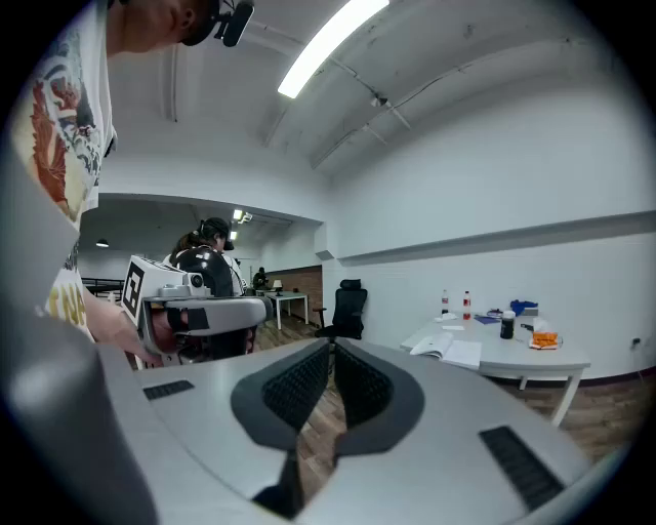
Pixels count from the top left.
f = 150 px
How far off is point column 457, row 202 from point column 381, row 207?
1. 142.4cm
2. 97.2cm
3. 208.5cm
2

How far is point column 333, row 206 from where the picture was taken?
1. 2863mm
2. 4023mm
1

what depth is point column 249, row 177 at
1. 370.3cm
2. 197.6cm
2

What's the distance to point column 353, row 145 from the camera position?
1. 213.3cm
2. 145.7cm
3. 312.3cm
1

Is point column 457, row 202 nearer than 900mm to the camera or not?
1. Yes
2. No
2

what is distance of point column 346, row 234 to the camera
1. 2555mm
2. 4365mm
1

